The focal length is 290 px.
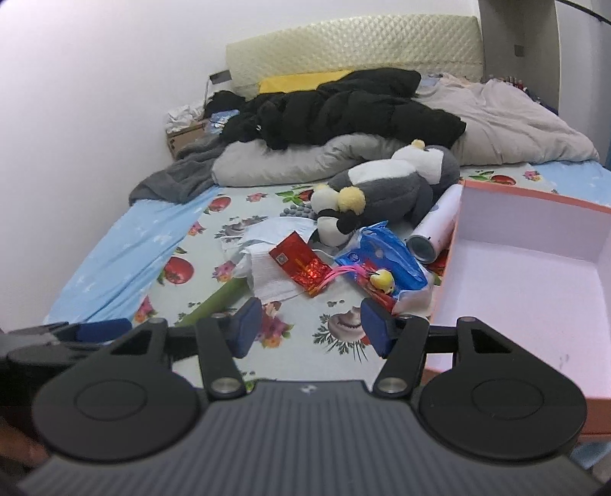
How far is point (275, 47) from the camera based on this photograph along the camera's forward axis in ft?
5.286

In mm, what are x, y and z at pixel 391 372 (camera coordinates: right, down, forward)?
(21, 36, 66)

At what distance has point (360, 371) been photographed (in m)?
0.320

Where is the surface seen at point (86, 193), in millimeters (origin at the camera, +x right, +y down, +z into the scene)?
(-1186, -234, 1145)

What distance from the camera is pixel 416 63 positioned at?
1533mm

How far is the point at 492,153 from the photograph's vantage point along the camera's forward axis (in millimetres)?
619

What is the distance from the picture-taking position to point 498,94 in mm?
897

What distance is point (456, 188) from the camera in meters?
0.506

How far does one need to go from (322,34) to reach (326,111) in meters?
1.286

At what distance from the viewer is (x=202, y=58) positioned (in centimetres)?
171.5

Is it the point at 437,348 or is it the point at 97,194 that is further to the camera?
the point at 97,194

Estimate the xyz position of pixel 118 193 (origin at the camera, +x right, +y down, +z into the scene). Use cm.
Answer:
(-110.1, -25.4, 134.7)

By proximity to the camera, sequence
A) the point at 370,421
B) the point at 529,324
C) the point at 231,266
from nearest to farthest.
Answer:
1. the point at 370,421
2. the point at 529,324
3. the point at 231,266

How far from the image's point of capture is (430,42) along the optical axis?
1425 millimetres

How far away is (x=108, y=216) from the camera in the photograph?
4.244 ft

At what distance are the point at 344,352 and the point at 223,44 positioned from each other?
7.148ft

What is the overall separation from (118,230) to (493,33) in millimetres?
2428

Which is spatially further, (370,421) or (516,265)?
(516,265)

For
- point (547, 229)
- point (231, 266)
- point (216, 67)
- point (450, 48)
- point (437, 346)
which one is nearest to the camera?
point (437, 346)

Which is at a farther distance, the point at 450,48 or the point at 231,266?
the point at 450,48

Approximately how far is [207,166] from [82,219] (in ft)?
2.884

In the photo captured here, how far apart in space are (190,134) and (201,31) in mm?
865

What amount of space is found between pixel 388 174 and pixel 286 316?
0.298 meters
